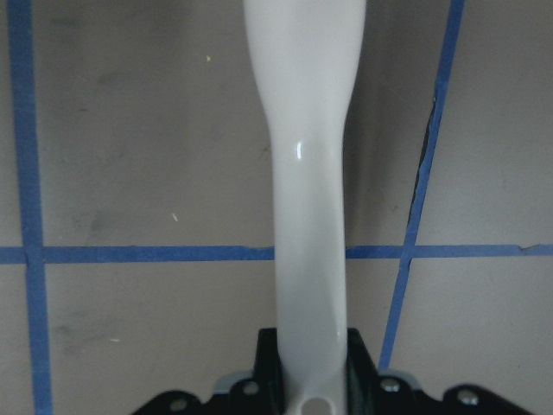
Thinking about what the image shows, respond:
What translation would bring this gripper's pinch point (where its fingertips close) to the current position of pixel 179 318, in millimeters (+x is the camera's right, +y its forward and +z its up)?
(-74, 91, -11)

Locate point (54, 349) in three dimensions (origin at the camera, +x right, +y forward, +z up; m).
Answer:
(-0.131, 0.234, -0.082)

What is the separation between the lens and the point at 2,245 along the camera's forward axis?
210 mm

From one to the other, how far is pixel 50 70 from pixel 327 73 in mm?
143

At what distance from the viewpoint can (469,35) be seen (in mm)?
252

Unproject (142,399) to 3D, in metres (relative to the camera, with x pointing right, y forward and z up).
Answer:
(-0.088, 0.261, -0.124)

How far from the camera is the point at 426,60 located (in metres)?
0.248

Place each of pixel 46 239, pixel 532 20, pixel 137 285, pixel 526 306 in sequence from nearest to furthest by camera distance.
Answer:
pixel 46 239 < pixel 137 285 < pixel 532 20 < pixel 526 306

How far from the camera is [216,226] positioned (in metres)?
0.241

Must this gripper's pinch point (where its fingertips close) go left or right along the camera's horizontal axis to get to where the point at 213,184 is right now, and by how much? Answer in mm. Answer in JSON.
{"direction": "left", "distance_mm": 49}

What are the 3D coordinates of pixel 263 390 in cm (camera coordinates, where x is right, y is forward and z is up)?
(-0.4, 11.3, -5.1)

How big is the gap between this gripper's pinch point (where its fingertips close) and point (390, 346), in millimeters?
175

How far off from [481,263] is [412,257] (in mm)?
65

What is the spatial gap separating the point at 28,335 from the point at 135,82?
0.154 m

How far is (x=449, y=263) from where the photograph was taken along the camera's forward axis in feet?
0.996

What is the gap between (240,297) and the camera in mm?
260

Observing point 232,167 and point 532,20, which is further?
point 532,20

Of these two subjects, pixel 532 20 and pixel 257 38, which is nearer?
pixel 257 38

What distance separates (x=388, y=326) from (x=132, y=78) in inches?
9.57

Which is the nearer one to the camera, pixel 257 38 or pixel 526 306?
pixel 257 38

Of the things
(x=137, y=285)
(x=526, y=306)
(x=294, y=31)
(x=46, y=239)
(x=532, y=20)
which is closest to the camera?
(x=294, y=31)

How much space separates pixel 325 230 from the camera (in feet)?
0.426

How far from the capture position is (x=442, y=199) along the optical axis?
0.284 m

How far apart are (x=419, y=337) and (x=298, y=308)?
226mm

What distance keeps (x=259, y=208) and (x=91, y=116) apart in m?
0.105

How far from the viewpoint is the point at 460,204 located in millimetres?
290

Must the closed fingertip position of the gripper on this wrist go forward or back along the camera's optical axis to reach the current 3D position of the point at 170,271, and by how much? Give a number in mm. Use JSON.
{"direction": "forward", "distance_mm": 80}
